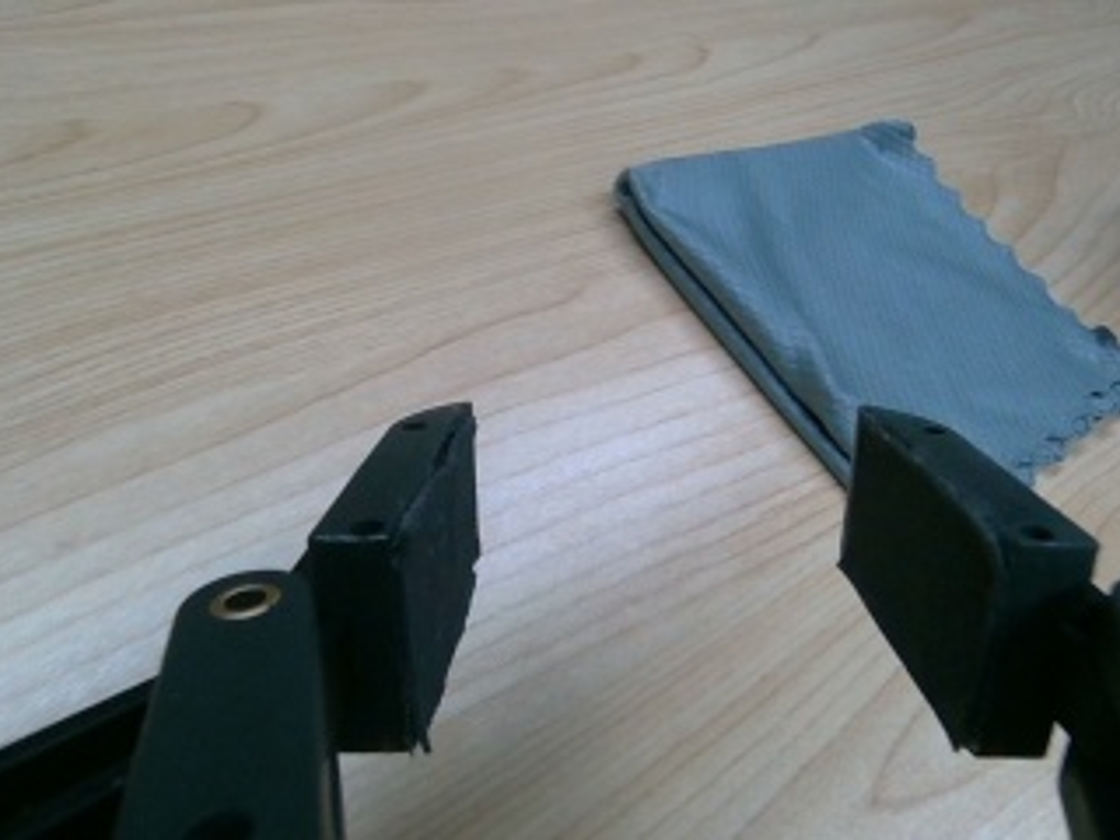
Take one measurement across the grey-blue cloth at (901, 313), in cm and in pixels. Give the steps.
Real size ≈ 12.2 cm
Endpoints: (762, 148), (1033, 469)
Apparent size = √((1033 − 762)² + (469 − 148)²) = 420 px
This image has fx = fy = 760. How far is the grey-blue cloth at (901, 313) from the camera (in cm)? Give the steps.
Depth = focal length × real size / apparent size = 760 × 12.2 / 420 = 22.1 cm
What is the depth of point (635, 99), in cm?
25.6
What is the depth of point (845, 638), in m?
0.154
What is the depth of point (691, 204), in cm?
21.0
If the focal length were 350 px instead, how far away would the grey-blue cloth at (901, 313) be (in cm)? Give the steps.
Depth = focal length × real size / apparent size = 350 × 12.2 / 420 = 10.2 cm
